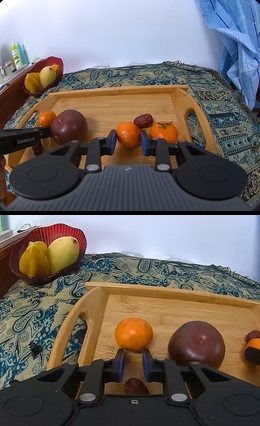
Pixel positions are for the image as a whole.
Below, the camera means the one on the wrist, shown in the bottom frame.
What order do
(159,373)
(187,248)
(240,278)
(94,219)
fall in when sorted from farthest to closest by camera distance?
(187,248) > (94,219) > (240,278) > (159,373)

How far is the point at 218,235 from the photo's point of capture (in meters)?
0.459

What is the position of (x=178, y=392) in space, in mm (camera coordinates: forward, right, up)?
(65, 22, -34)

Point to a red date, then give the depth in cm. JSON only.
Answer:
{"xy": [136, 386], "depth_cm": 13.2}

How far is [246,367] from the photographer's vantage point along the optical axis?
0.163 metres

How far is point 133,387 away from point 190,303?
18.4 cm

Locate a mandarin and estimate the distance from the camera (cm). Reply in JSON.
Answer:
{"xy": [133, 334], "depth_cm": 15.8}

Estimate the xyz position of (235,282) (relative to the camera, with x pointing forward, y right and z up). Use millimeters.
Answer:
(393, 328, 116)

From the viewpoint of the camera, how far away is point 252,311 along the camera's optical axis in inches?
10.02

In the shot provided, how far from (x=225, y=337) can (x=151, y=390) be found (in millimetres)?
140

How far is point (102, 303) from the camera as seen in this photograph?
0.776 ft

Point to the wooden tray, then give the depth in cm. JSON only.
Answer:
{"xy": [177, 291], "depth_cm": 25.5}

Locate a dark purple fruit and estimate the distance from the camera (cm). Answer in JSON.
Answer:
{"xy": [197, 343], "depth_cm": 14.0}

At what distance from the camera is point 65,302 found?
0.823 ft

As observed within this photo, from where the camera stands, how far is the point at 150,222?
1.513ft

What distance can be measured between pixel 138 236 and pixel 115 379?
524mm

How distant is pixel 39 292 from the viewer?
0.967ft

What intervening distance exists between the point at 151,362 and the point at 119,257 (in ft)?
1.042

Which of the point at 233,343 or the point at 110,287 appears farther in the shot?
the point at 110,287

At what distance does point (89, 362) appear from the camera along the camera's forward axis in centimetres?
16.5

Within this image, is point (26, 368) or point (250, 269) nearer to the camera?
point (26, 368)
